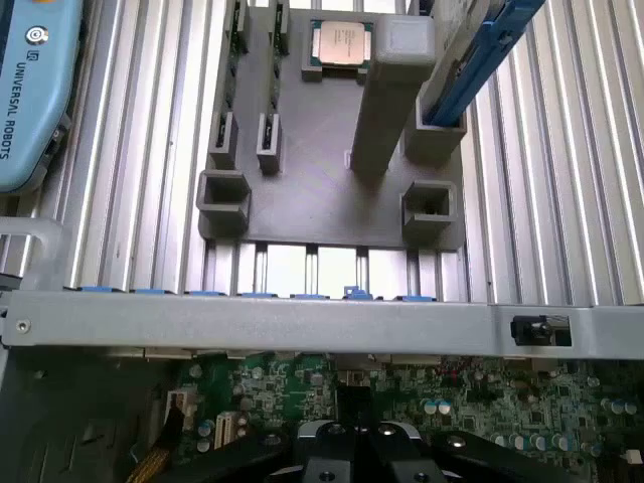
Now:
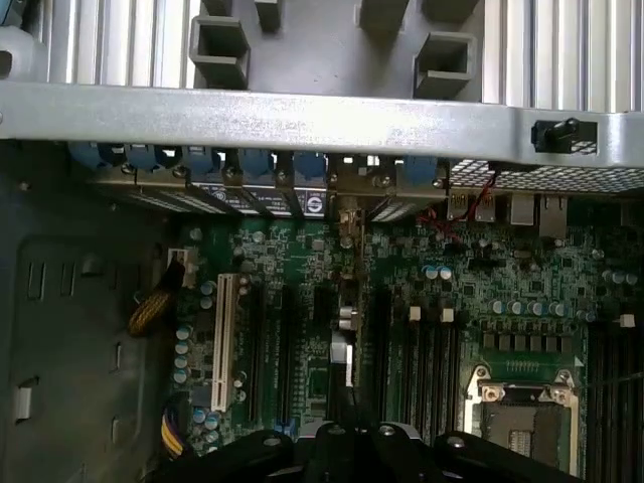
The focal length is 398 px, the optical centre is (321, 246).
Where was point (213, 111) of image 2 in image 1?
[223, 316]
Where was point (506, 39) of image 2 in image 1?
[482, 177]
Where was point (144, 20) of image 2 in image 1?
[155, 166]
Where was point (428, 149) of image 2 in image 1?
[419, 347]
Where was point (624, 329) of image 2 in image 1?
[632, 465]
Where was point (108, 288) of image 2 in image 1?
[106, 449]
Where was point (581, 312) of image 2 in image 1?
[585, 445]
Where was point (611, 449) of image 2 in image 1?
out of view
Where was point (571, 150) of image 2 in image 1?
[548, 342]
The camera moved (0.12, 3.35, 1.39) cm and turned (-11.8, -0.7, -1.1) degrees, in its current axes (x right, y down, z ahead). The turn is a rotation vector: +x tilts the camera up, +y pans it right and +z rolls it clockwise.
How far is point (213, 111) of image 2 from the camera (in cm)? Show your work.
Match in image 1: (223, 316)
Lens distortion: small
Without the rotation = (223, 316) rotated by (11.8, 0.7, 1.1) degrees = (229, 231)
Shift in y = 231 − 111 = 120 px
Pixels from centre = 231 − 246 = -15 px
Depth = (focal length × move down − pixels from centre × move ahead) / shift = (398 × 3.35 − (-15) × 1.39) / 120 = (1333.3 − (-20.85)) / 120 = 1354.15 / 120 = 11.3 cm
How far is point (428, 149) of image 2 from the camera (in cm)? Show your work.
Match in image 1: (419, 347)
Lens distortion: small
Without the rotation = (419, 347) rotated by (11.8, 0.7, 1.1) degrees = (420, 265)
Shift in y = 265 − 149 = 116 px
Pixels from centre = 265 − 246 = 19 px
Depth = (focal length × move down − pixels from centre × move ahead) / shift = (398 × 3.35 − 19 × 1.39) / 116 = (1333.3 − 26.41) / 116 = 1306.89 / 116 = 11.3 cm
